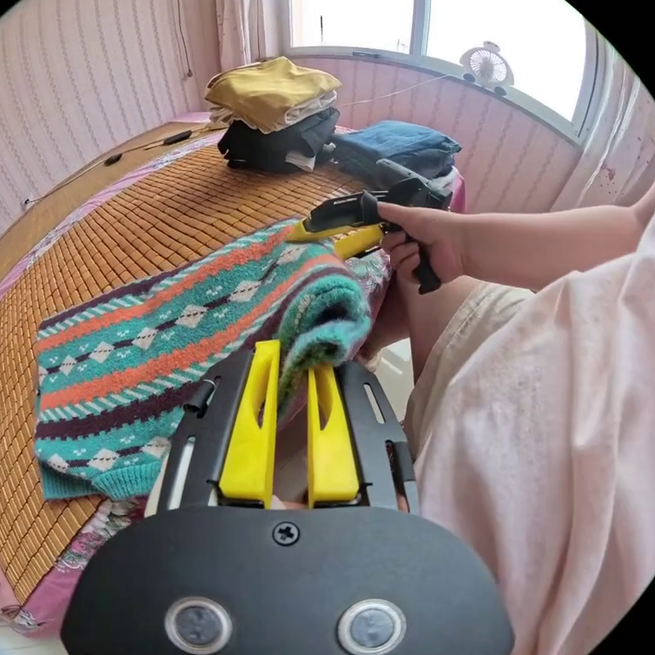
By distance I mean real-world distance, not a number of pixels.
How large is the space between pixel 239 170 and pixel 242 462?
31.13 inches

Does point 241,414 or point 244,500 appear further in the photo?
point 241,414

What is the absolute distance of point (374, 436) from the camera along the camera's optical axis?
75mm

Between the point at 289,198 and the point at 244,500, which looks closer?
the point at 244,500

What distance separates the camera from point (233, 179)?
58.3 centimetres

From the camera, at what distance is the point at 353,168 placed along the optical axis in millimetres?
619

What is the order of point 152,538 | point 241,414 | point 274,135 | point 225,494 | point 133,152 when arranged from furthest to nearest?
point 133,152
point 274,135
point 241,414
point 225,494
point 152,538

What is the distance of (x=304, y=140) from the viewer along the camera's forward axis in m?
0.556

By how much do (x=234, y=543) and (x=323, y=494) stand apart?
0.028 m

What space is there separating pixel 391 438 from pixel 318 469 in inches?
1.07

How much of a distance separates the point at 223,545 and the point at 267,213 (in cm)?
55.8

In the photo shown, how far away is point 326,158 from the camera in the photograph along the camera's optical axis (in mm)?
654

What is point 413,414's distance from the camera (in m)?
0.304

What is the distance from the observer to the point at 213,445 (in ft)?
0.210

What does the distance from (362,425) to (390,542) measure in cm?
4.0

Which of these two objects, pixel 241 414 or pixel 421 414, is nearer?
pixel 241 414

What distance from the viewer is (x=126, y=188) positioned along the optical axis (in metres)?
0.588

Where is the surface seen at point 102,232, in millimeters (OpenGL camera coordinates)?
(-602, 277, -454)

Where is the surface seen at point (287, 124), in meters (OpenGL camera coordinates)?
(-0.085, 0.535, -0.511)

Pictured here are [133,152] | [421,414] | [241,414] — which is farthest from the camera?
[133,152]

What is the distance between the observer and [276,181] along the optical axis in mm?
582

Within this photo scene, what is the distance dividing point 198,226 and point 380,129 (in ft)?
1.976

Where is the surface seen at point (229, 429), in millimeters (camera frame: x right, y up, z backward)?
(-31, -33, -70)
